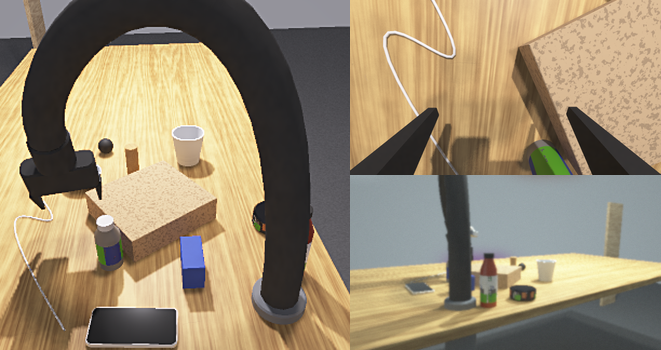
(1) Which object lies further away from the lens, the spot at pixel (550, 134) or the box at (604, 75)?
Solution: The spot at pixel (550, 134), it's more distant.
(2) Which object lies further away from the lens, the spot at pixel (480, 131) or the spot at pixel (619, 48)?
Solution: The spot at pixel (480, 131), it's more distant.
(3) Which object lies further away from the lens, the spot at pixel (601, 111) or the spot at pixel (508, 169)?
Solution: The spot at pixel (508, 169), it's more distant.
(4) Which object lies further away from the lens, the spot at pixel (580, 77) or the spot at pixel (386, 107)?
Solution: The spot at pixel (386, 107), it's more distant.
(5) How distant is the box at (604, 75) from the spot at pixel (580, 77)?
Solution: Close to 0.023 m.
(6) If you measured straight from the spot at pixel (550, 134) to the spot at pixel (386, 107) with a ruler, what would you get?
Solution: About 0.233 m.
